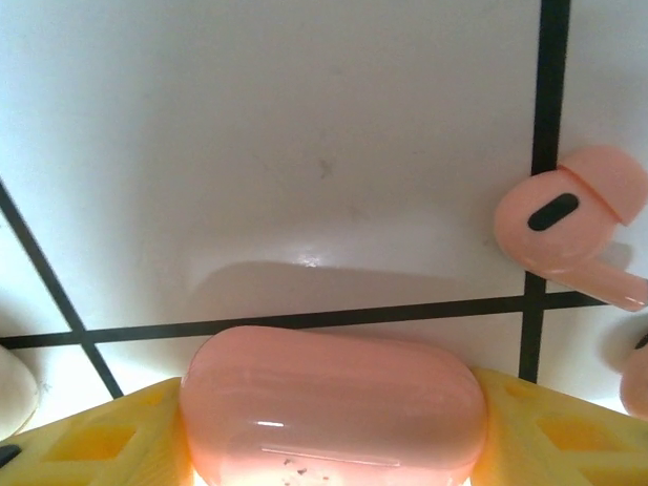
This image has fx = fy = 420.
**For this image, is the camera closer to the pink case @ column 332, row 405 or not, when compared with pixel column 56, row 394? (yes/no)**
yes

**Using depth, how far is the pink case @ column 332, row 405 from pixel column 56, row 394, in centimetres?**
It's about 8.1 cm.

**Distance of the white-tiled tabletop @ column 301, row 128 from the lens, in centimetres?**
Estimated at 6.8 cm.

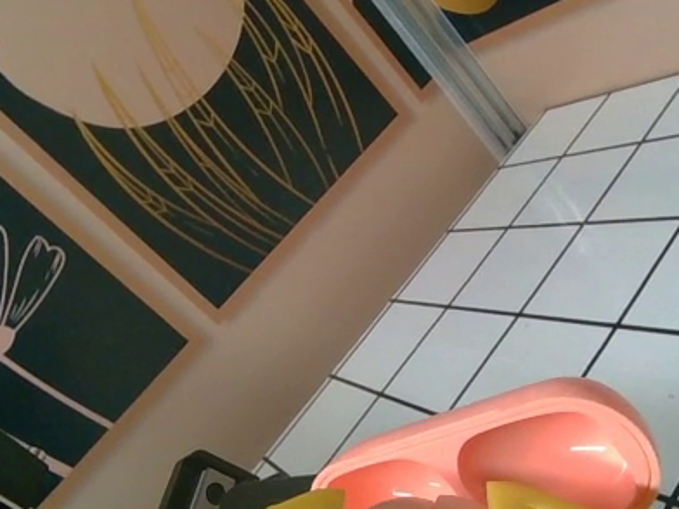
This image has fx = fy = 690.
**For this image, is the camera closer to pixel column 449, row 12 or not, when compared with pixel column 619, row 165? (yes/no)**
no

**Using depth, how far is pixel column 565, row 142 from pixel column 449, row 12, in centimetres?**
It's about 21.7 cm.

**Distance of pixel column 399, row 180 from the lens, in centimetres?**
Estimated at 80.4 cm.

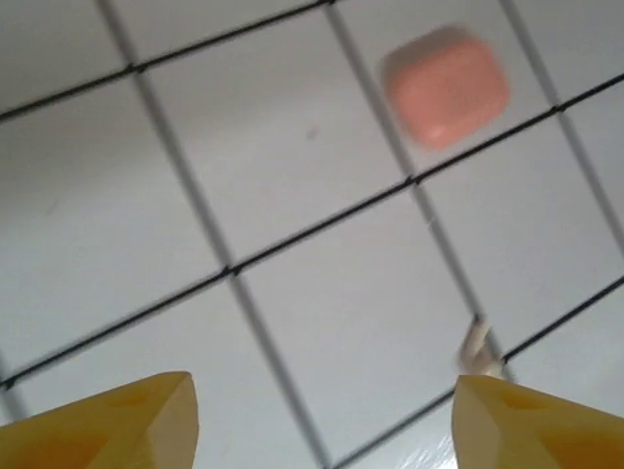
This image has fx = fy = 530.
**Using depth, how far is the pink case @ column 444, row 85 from the pale earbud @ column 474, row 343, in centimetres?**
It's about 12.6 cm.

**Distance of the pink case @ column 444, row 85 from the lens, in centimetres?**
Estimated at 24.9 cm.

